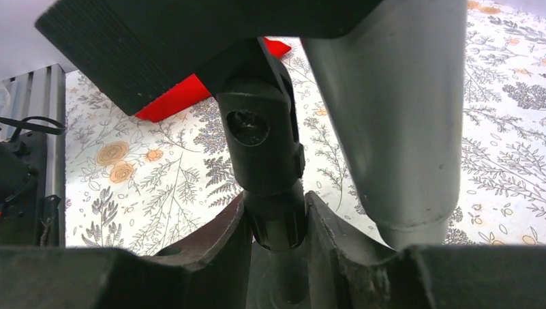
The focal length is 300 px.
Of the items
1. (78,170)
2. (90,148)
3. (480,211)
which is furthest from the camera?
(90,148)

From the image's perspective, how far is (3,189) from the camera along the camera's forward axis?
0.295 meters

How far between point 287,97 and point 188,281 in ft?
0.186

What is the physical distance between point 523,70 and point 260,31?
44.1 cm

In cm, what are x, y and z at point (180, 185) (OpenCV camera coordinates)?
(-9.5, 3.3, 30.7)

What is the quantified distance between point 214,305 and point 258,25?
63 mm

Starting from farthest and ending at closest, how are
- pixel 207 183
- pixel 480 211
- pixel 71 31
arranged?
pixel 207 183, pixel 480 211, pixel 71 31

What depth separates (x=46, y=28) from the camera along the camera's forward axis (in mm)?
66

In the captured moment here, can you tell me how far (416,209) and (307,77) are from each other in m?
0.338

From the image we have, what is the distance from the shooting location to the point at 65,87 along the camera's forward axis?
47.9cm

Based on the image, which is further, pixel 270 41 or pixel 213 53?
pixel 270 41

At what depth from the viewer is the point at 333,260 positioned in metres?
0.065

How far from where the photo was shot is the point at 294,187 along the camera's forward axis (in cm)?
11.0

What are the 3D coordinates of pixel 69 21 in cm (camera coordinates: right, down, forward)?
(-4.5, -2.9, 6.6)

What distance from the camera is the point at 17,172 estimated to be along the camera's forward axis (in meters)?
0.305

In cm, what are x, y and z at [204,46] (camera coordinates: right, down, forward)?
(-1.7, -2.6, 7.2)

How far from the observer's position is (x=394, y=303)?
36 millimetres

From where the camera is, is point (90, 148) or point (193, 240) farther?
point (90, 148)

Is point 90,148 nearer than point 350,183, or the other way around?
point 350,183

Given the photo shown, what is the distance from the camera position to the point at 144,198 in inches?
11.88

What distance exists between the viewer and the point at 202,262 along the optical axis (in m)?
0.062

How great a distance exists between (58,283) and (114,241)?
0.276 meters
